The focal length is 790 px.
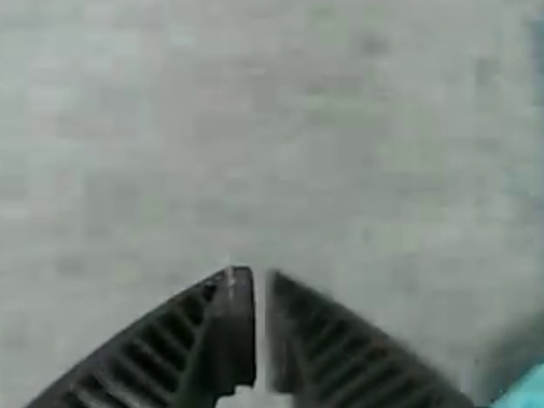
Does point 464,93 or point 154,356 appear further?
point 464,93

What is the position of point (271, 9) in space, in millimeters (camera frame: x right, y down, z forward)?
(0, -50, 200)

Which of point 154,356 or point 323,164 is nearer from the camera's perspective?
point 154,356

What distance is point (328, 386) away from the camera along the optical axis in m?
0.104

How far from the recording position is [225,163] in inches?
7.58

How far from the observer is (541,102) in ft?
0.701

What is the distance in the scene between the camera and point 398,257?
19.9 cm

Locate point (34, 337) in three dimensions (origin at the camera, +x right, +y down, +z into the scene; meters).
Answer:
(-0.052, 0.029, 0.178)

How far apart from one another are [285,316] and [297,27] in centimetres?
10.0

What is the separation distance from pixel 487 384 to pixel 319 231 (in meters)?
0.058

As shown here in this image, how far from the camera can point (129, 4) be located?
0.630 feet

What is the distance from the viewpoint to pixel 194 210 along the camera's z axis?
190 mm

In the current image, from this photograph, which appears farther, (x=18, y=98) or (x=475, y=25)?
(x=475, y=25)

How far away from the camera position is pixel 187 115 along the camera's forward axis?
0.629 feet

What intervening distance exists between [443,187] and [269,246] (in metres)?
0.049

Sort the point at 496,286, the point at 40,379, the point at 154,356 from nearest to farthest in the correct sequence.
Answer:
1. the point at 154,356
2. the point at 40,379
3. the point at 496,286

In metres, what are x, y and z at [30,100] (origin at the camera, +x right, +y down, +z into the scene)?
(-0.056, -0.024, 0.184)

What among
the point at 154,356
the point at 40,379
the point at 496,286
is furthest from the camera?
the point at 496,286

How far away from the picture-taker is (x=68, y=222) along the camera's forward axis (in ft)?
0.601

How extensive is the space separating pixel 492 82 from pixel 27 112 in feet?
0.393

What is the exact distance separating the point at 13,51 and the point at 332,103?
7.8cm

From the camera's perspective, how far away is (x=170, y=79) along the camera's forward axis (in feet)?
0.630
